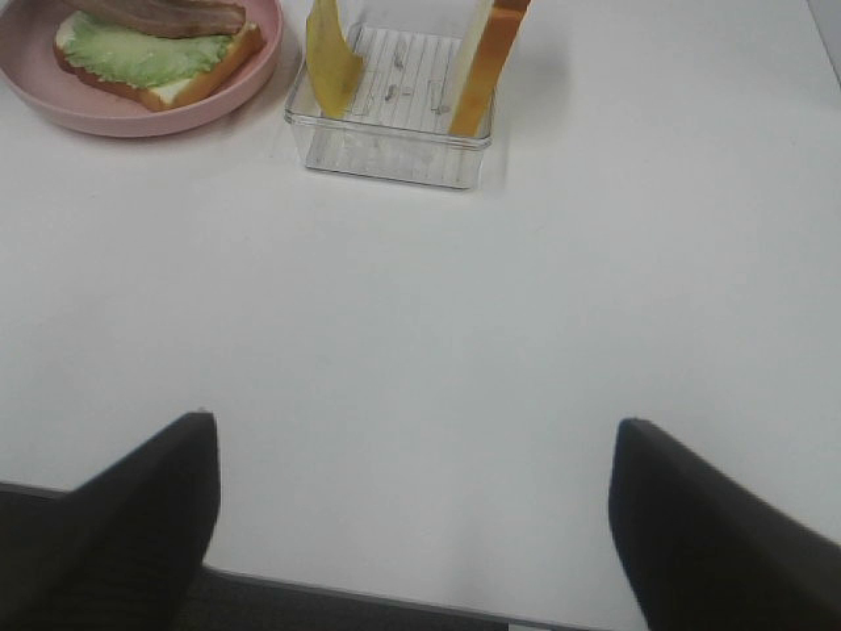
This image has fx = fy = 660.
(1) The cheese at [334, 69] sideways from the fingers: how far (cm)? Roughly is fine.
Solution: 5 centimeters left, approximately.
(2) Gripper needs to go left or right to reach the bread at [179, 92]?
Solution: Left, I think.
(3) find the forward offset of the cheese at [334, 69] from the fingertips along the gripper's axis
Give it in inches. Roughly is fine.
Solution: Roughly 16 inches.
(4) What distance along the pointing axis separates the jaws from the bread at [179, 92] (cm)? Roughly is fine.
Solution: Something like 37 centimeters.
